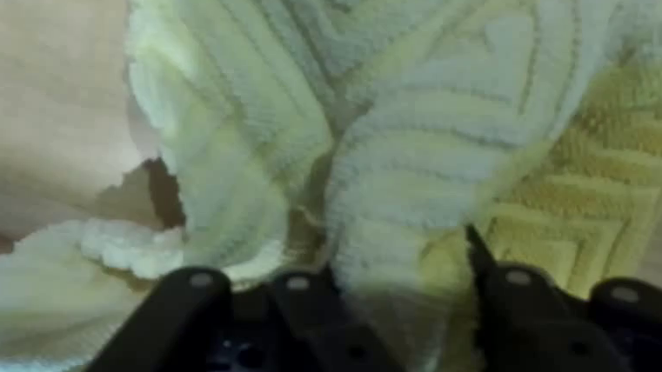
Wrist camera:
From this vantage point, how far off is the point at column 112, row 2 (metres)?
The point at column 112, row 2 sits about 0.169m away.
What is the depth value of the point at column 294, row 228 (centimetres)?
Roughly 15.1cm.
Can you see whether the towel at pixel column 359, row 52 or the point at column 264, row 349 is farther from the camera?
The towel at pixel column 359, row 52 lies farther out.
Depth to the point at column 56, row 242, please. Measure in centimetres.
Around 16.2cm.
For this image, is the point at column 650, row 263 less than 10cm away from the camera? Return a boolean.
False
